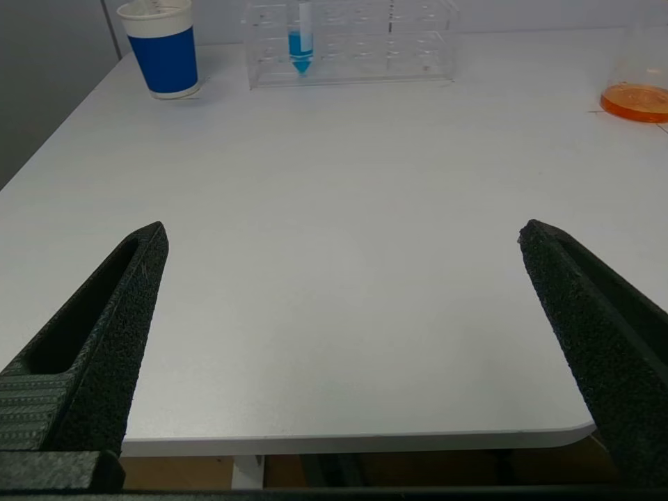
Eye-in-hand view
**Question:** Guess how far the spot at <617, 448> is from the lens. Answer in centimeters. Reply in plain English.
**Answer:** In this image, the depth of the spot at <617, 448> is roughly 8.3 cm.

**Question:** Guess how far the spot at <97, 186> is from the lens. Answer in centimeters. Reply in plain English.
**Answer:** In this image, the depth of the spot at <97, 186> is roughly 38.0 cm.

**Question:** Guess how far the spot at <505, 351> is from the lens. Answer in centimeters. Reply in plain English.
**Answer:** In this image, the depth of the spot at <505, 351> is roughly 24.8 cm.

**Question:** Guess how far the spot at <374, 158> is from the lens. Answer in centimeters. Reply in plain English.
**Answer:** In this image, the depth of the spot at <374, 158> is roughly 39.7 cm.

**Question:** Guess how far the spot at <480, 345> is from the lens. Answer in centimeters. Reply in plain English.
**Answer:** In this image, the depth of the spot at <480, 345> is roughly 25.2 cm.

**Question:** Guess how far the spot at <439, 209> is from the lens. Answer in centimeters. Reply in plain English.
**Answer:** In this image, the depth of the spot at <439, 209> is roughly 34.2 cm.

